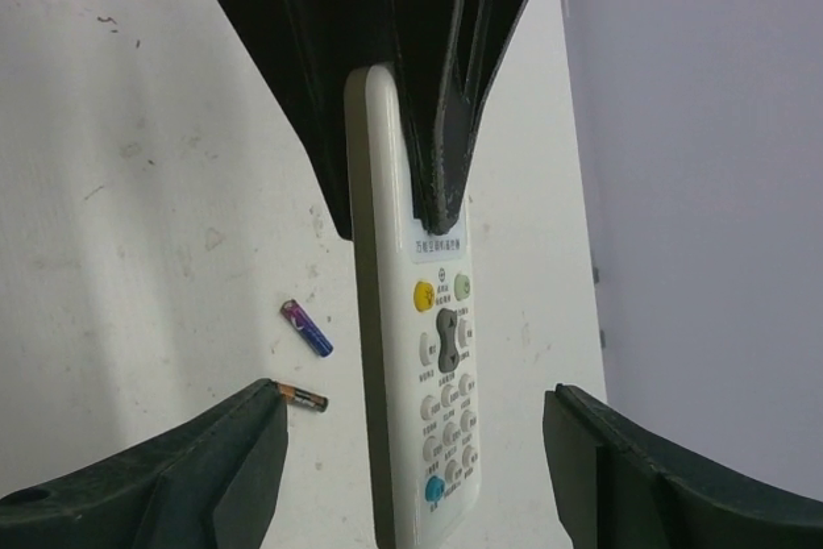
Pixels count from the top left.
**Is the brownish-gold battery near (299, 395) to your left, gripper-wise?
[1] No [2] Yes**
[2]

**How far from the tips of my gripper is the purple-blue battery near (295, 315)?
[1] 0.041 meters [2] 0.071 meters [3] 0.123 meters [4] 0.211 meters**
[4]

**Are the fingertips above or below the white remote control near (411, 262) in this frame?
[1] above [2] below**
[2]

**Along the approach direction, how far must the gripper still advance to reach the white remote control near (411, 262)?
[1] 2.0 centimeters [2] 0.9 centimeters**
[1]

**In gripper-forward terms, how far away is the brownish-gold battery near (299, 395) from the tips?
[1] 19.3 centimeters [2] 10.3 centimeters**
[2]

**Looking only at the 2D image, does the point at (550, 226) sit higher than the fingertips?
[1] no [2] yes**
[2]

